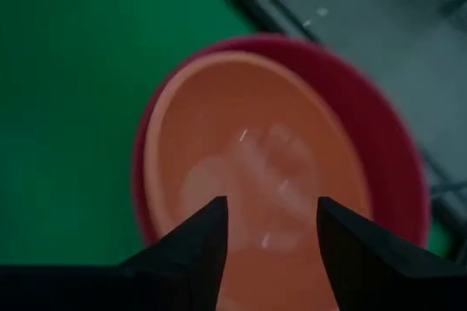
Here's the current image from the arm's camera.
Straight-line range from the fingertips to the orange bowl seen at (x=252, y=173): 16 centimeters.
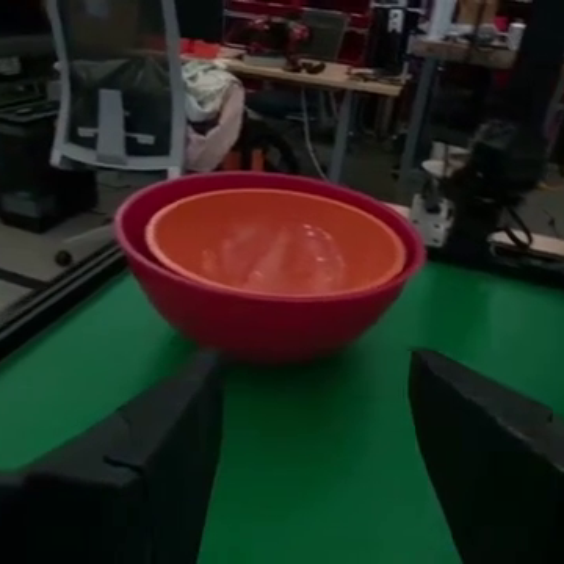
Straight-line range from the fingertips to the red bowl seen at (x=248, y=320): 23 centimeters.
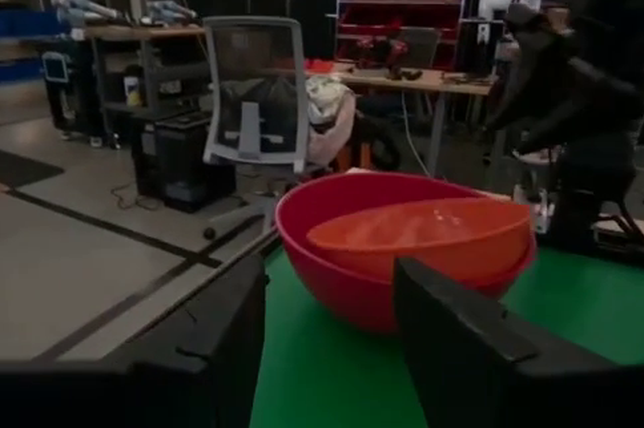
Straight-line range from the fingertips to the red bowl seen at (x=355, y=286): 25 centimeters.
